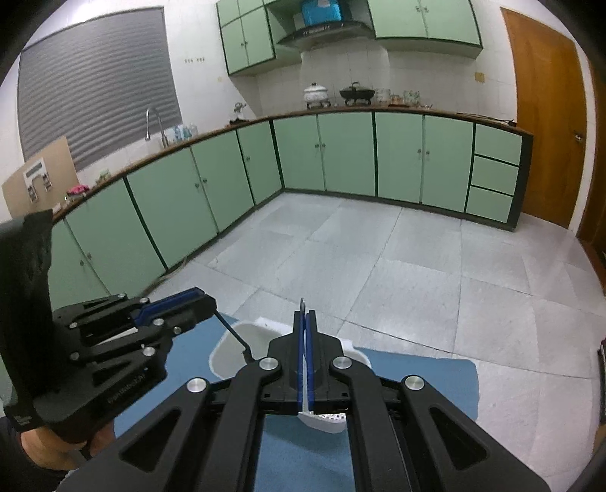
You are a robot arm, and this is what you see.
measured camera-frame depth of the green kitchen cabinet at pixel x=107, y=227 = 962 mm
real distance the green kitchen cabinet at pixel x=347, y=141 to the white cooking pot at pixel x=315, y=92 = 589 mm
